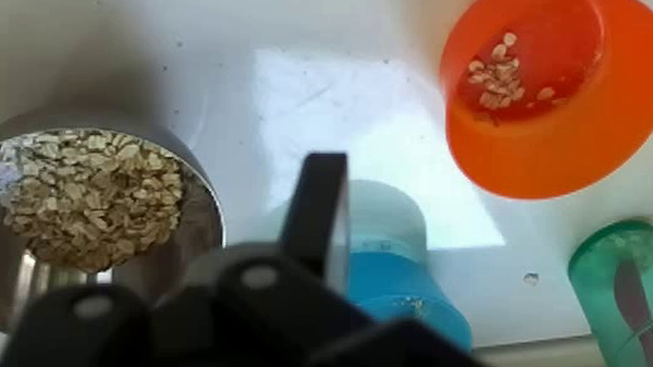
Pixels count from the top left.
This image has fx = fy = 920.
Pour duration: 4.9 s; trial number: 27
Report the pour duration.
The pour duration is 4.9 s.
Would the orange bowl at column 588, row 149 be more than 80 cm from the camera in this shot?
no
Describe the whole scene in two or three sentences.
A dark, blurry gripper reaches over a white surface with a bright patch of light on it. A shiny metal container of oat-like flakes is on the left, and an orange container with a few flakes in it is at the upper right. A blue container is near the middle, and a green one is at the right edge.
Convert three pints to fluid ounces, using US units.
Three US pints equal 48 US fluid ounces.
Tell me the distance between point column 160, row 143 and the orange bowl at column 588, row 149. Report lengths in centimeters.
21.5 cm
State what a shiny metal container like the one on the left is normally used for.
It is normally used for holding food or ingredients.
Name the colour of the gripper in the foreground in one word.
Black
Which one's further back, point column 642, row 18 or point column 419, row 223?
point column 419, row 223
